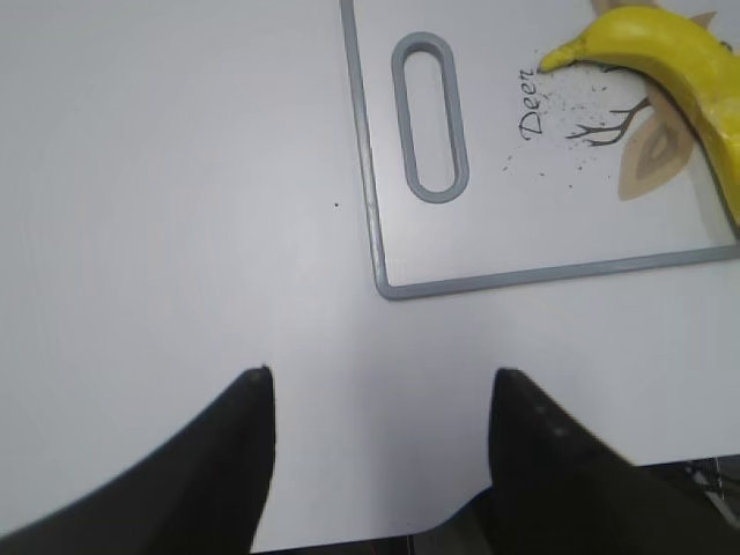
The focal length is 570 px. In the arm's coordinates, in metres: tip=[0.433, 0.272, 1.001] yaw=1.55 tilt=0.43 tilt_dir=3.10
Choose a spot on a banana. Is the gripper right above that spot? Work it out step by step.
Banana: at (651, 41)
Where the gripper would land: (372, 339)
Offset right in the image ~ 0.161 m
Offset up in the image ~ 0.177 m
Image right, in the arm's axes = (cos(yaw), sin(yaw)) = (cos(1.55), sin(1.55)) = (0.021, 1.000)
Image up, in the arm's axes = (-sin(yaw), cos(yaw)) = (-1.000, 0.021)
Move = offset right * image right + offset up * image up = 0.161 * (0.021, 1.000) + 0.177 * (-1.000, 0.021) = (-0.174, 0.165) m
New position = tip + move = (0.433, 0.272) + (-0.174, 0.165) = (0.259, 0.437) m
Distance to move = sqrt((-0.174)**2 + 0.165**2) = 0.240 m
Lined up (within 0.02 m)? 0.240 >= 0.02, so no
